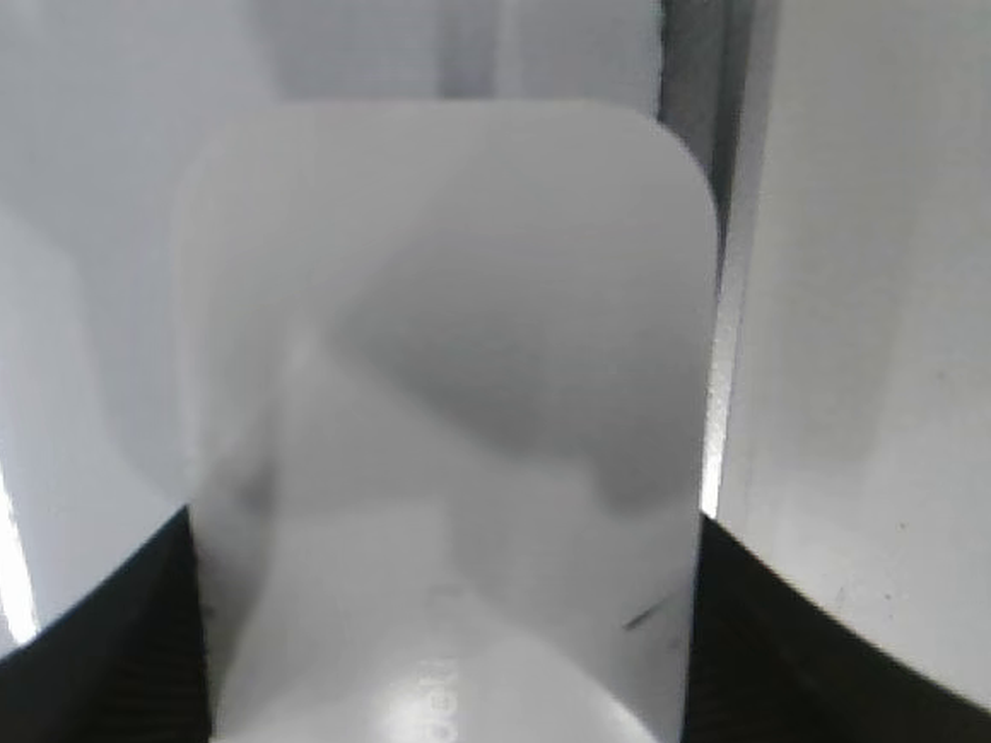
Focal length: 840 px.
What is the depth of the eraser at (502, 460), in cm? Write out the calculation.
Physical size ≈ 5.9 cm
Edges: (193, 460), (699, 460)
Size in the image = 699 − 193 = 506 px
Depth = focal length × physical size ÷ size in the image = 840 × 5.9 ÷ 506 = 9.8 cm
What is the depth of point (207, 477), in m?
0.10
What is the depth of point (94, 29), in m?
0.14
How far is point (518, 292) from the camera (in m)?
0.09
